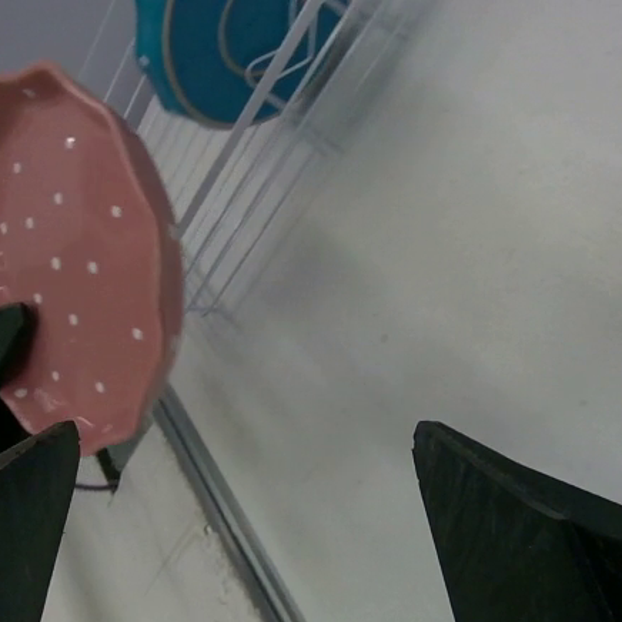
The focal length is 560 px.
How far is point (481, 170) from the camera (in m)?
0.386
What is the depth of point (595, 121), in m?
0.336
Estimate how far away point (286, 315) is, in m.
0.502
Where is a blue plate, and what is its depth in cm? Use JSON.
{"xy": [197, 46], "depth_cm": 40.7}
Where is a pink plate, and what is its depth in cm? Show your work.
Location: (62, 220)
Edge pixels: (27, 70), (105, 444)
Apparent size = √((105 − 27)² + (444 − 70)²) = 382 px
Actual size ≈ 18.6 cm
Depth = focal length × actual size / apparent size = 560 × 18.6 / 382 = 27.3 cm
